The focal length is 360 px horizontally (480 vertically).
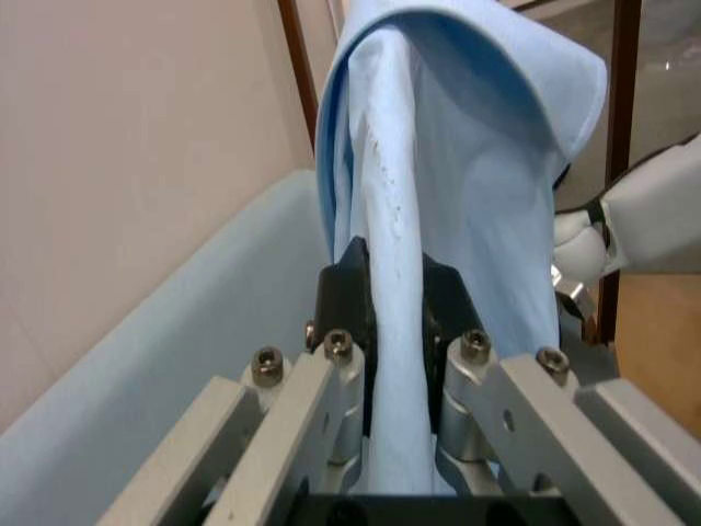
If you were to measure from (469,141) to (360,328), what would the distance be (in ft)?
0.344

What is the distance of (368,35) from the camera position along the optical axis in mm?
146

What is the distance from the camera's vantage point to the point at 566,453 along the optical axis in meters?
0.062

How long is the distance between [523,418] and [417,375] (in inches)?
1.32

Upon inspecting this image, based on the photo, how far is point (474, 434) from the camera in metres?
0.094

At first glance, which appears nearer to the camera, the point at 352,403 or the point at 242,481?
the point at 242,481

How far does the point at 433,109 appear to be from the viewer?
0.535ft

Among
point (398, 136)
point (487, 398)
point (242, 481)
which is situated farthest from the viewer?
point (398, 136)

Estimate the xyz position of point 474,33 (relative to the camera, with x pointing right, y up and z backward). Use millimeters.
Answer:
(54, 74, -150)

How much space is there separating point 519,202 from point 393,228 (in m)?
0.091

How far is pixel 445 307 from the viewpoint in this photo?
0.353ft

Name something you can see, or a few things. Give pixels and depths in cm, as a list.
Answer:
- shirt (471, 164): 17.3 cm

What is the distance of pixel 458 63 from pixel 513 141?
3.8 centimetres

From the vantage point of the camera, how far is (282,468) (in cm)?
6.2

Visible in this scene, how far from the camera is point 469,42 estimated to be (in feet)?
0.499

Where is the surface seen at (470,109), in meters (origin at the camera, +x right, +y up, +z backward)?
(0.057, 0.054, -0.165)

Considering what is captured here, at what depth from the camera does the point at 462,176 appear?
0.573 feet

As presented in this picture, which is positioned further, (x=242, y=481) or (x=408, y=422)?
(x=408, y=422)
